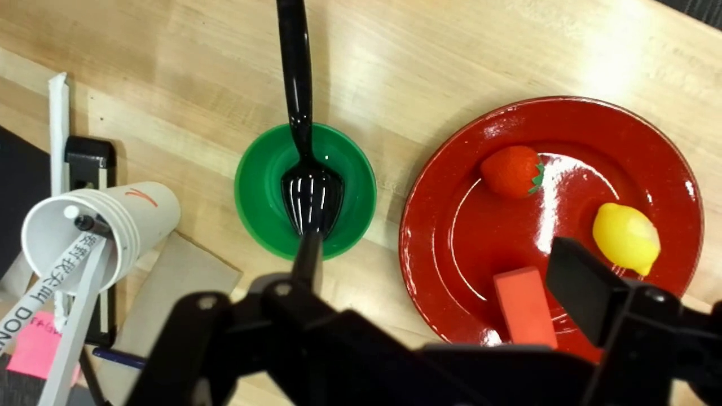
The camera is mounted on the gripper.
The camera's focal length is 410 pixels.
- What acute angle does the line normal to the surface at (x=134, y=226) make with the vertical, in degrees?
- 84 deg
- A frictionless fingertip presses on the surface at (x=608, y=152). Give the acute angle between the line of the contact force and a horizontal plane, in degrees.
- 62 deg
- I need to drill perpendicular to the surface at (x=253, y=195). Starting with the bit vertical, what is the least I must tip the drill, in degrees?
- 56 deg
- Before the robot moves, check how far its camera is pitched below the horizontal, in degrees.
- 75 deg
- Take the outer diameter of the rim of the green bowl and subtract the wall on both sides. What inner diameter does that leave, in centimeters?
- 11.2 centimetres
